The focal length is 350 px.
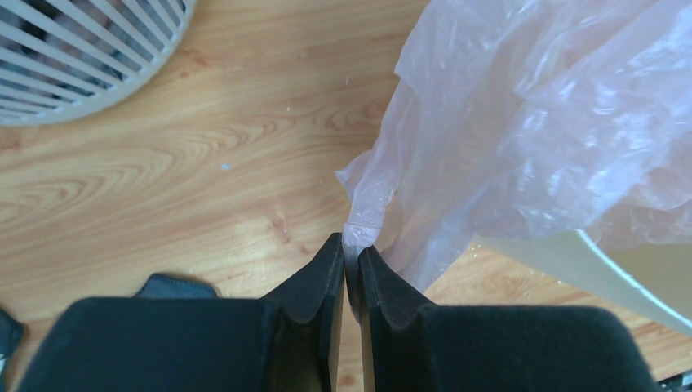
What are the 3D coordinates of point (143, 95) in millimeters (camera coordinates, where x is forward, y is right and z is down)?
(329, -197, -98)

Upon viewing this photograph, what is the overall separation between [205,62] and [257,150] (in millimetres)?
97

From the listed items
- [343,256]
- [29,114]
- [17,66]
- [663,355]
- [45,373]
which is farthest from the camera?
[663,355]

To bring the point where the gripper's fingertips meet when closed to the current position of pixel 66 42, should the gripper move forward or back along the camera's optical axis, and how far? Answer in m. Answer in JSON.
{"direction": "forward", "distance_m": 0.049}

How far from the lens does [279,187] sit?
13.62 inches

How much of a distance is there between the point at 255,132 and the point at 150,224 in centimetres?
13.2

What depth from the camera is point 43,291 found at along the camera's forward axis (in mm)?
323

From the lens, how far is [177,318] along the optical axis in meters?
0.03

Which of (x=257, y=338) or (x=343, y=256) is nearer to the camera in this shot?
(x=257, y=338)

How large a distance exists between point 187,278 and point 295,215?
0.12 m

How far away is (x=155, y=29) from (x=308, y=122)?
0.14 meters

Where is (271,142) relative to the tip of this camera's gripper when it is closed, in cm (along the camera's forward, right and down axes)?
(19.5, -7.8, -7.4)

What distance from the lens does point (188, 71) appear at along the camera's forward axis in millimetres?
333

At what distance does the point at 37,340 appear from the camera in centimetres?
32.3

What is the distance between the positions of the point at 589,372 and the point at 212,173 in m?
0.35

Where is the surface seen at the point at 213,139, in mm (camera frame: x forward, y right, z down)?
(337, -133, -58)

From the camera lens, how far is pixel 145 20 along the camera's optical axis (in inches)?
9.28

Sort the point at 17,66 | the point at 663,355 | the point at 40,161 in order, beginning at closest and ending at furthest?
the point at 17,66, the point at 40,161, the point at 663,355

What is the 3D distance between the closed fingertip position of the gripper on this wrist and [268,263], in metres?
0.22

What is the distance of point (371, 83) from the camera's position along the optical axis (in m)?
0.35

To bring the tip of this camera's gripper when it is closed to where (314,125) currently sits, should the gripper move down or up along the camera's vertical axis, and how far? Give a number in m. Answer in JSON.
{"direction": "up", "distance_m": 0.092}

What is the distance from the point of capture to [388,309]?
7.4 cm

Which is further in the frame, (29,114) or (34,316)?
(34,316)

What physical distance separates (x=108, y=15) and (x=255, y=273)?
9.24 inches

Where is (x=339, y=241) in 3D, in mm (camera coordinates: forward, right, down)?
(137, -5, 16)

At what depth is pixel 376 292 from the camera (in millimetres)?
87
